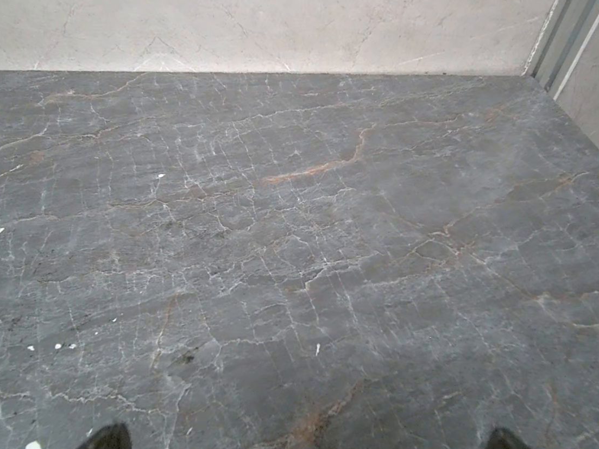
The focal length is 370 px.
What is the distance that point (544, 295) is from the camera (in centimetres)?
21.4

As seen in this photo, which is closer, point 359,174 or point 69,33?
point 359,174

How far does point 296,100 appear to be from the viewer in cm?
35.9

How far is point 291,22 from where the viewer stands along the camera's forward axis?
0.39 m

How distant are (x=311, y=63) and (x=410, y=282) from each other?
0.29 meters

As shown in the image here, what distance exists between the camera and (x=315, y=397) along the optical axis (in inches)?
6.89

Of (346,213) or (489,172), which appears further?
(489,172)

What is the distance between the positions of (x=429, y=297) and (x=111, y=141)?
10.79 inches

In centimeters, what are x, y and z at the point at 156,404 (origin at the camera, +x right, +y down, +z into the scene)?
(-6.7, 8.0, 17.3)

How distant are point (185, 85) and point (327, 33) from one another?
6.31 inches

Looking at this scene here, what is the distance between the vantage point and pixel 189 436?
0.16m

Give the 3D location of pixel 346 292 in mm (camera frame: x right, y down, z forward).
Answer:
(28, 38, 214)

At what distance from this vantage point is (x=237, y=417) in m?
0.17

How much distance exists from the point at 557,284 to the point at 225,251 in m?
0.21

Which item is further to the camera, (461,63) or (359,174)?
(461,63)

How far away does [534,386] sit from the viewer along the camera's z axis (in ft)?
0.59

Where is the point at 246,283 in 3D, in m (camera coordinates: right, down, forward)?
(-0.031, 0.033, 0.218)

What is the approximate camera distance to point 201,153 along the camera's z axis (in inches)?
11.84

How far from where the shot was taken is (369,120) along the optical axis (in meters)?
0.34

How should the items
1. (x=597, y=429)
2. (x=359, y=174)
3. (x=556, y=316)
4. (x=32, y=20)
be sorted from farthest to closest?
(x=32, y=20)
(x=359, y=174)
(x=556, y=316)
(x=597, y=429)

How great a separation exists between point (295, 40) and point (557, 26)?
0.943 feet

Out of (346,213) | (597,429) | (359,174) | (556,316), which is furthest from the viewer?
(359,174)

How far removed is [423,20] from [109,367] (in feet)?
1.36
